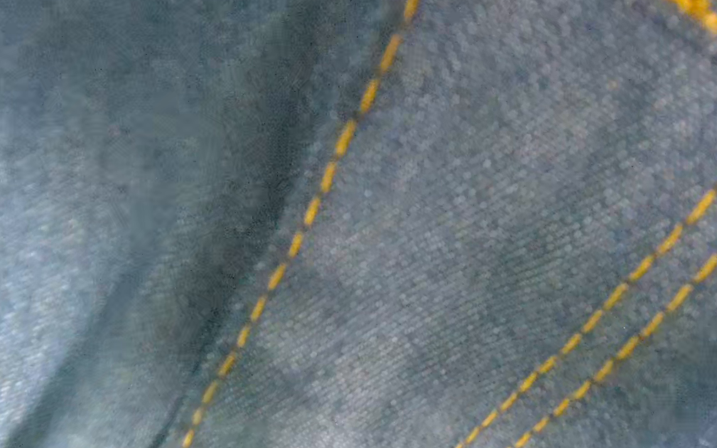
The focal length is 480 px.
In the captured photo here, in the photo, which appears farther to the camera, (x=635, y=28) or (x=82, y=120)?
(x=82, y=120)

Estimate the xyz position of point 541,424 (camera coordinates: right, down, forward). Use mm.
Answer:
(31, 32, 75)

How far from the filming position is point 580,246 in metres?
0.065

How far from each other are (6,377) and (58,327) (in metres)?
0.017

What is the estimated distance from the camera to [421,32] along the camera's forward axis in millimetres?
67

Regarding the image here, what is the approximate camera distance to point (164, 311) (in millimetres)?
92

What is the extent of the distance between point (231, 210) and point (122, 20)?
1.09 inches

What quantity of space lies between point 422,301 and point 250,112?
3.6 centimetres

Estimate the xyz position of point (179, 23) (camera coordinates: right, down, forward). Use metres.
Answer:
(-0.023, -0.025, 0.079)

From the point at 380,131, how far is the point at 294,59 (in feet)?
0.048

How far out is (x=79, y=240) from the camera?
94 mm

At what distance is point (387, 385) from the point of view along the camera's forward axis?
3.21 inches

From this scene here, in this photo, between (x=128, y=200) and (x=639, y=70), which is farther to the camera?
(x=128, y=200)

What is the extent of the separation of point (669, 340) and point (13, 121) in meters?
0.106

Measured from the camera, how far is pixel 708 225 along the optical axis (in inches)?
2.32

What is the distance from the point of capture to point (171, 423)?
9.9 centimetres

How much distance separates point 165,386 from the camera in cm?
9.7

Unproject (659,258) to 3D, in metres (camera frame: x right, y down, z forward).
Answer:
(0.044, 0.004, 0.062)

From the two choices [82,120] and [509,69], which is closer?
[509,69]

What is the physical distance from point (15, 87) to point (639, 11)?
90mm

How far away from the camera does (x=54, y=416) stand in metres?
0.108
